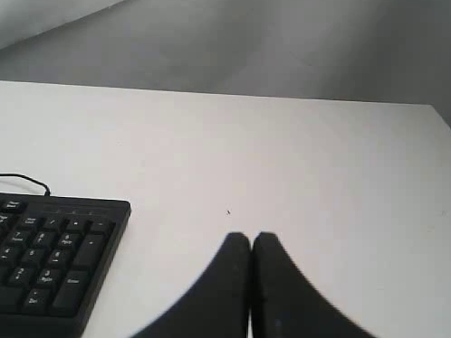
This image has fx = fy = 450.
Sideways distance, fingertips to the keyboard at 35,253? Round it. 0.16 meters to the left.
